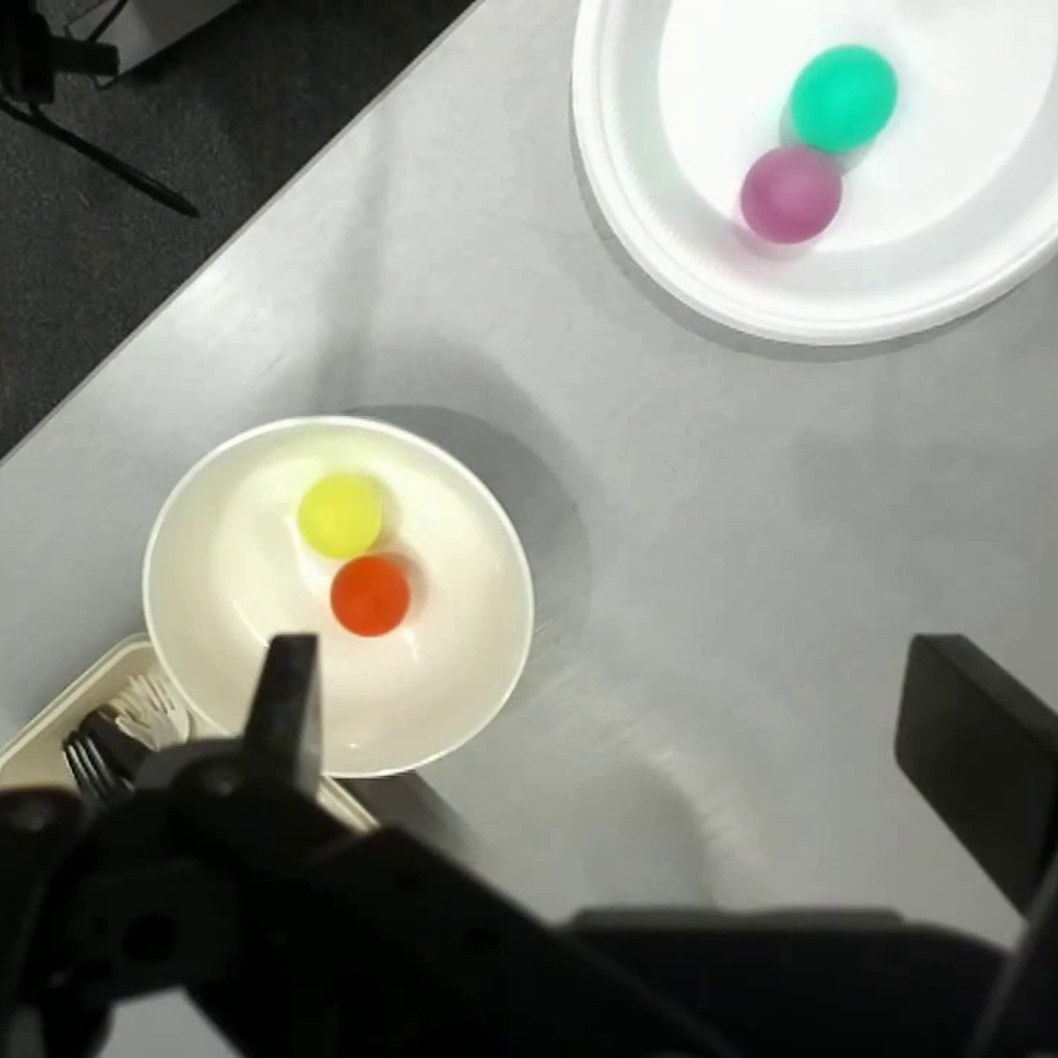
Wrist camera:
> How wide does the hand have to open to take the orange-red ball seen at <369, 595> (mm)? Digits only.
40
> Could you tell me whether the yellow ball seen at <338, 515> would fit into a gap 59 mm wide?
Yes
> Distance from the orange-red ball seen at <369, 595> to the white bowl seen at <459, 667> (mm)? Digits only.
56
